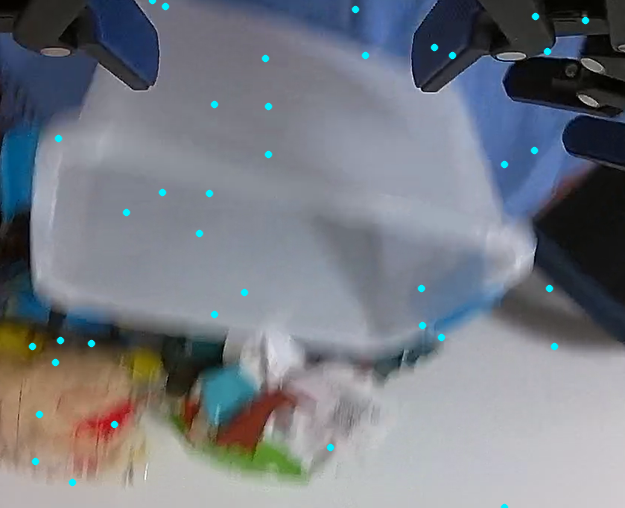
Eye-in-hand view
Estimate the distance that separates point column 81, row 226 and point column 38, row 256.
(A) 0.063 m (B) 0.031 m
(A)
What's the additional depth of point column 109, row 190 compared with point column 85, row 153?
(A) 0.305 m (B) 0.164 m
(B)
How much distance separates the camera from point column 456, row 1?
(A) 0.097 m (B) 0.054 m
(A)
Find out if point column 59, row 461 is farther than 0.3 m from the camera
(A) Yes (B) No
(A)
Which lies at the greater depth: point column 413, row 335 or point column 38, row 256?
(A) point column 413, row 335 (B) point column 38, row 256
(A)
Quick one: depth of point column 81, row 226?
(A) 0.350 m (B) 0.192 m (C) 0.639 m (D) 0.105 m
(A)
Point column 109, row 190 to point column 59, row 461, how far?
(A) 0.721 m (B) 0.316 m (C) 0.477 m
(B)
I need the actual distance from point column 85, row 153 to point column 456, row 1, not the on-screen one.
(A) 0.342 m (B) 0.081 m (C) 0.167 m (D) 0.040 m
(C)
